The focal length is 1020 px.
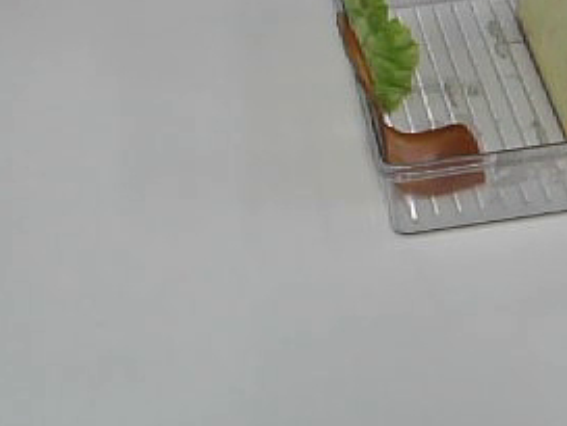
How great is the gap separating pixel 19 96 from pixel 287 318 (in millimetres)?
210

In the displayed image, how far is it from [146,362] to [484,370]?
141 mm

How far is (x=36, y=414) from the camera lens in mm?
422

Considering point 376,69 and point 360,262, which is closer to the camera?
point 360,262

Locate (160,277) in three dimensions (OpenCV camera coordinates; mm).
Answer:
(-55, 29, 467)

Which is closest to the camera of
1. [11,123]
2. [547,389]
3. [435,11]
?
[547,389]

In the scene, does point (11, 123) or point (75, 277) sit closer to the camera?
point (75, 277)

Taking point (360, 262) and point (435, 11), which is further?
point (435, 11)

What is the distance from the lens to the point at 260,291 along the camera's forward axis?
457 millimetres

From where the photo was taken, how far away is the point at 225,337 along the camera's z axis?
0.441 m

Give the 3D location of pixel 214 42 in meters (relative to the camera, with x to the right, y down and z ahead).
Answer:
(-0.038, -0.095, 0.581)

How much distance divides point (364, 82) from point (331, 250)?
0.289ft

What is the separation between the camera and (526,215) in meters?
0.473

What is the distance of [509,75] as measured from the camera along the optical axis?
545 mm

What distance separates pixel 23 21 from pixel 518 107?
0.932 feet

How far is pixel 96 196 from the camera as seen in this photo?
1.658ft

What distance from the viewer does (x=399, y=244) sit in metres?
0.470

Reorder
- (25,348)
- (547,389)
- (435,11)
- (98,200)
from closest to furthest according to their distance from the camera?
(547,389)
(25,348)
(98,200)
(435,11)

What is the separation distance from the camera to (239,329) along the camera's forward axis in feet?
1.454

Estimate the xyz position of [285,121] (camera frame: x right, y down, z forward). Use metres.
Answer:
(0.001, -0.047, 0.534)

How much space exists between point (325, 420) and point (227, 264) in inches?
3.75

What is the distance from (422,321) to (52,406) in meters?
0.157

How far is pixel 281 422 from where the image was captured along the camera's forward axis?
0.409 metres
